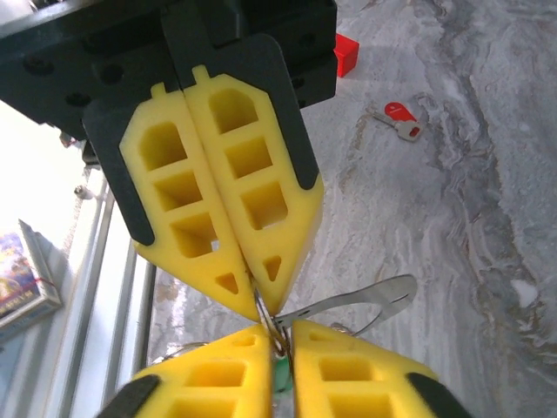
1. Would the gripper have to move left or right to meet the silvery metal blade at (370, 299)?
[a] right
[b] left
[a] right
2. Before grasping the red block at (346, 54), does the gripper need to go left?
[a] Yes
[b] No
[b] No
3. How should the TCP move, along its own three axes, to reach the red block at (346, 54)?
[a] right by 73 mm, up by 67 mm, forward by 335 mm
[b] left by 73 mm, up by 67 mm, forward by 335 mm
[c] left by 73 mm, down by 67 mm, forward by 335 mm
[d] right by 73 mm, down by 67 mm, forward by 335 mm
[a] right by 73 mm, up by 67 mm, forward by 335 mm
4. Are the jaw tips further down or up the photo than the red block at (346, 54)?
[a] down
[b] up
[a] down
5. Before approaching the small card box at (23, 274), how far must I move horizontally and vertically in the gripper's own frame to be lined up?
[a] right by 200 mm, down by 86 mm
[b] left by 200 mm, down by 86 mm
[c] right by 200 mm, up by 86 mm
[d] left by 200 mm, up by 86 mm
[b] left by 200 mm, down by 86 mm
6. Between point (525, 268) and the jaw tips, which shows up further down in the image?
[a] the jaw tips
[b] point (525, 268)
[a] the jaw tips
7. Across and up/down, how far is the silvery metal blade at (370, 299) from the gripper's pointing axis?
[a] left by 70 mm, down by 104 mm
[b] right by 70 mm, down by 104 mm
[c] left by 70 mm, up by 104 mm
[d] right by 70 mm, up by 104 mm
[b] right by 70 mm, down by 104 mm
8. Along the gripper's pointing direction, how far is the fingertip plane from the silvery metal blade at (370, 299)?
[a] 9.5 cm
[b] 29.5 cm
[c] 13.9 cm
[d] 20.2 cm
[c] 13.9 cm
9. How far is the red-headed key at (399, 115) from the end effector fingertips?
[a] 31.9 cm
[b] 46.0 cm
[a] 31.9 cm
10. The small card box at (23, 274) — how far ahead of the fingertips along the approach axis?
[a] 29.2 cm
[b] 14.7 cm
[b] 14.7 cm
